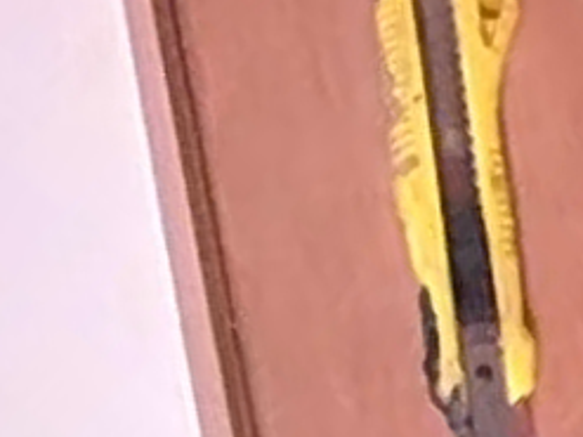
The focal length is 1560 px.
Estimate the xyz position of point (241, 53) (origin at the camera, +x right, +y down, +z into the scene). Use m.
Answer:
(-0.014, -0.049, 0.467)

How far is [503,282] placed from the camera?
415 millimetres

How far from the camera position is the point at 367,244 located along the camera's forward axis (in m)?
0.44

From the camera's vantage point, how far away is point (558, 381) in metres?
0.42

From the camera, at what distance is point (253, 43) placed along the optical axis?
467 mm

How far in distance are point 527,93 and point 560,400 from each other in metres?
0.09

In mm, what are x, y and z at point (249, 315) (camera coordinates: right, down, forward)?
(-12, 27, 445)

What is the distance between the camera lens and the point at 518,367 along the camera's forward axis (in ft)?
1.33

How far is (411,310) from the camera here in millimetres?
436

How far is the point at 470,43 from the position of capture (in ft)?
1.44

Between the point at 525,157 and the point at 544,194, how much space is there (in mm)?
12

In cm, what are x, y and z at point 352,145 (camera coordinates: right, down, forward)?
(1.8, -2.1, 45.3)

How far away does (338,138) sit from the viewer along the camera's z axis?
45.5cm

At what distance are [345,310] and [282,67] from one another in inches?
3.00

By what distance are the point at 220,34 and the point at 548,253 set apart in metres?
0.12

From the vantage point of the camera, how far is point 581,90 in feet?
1.47
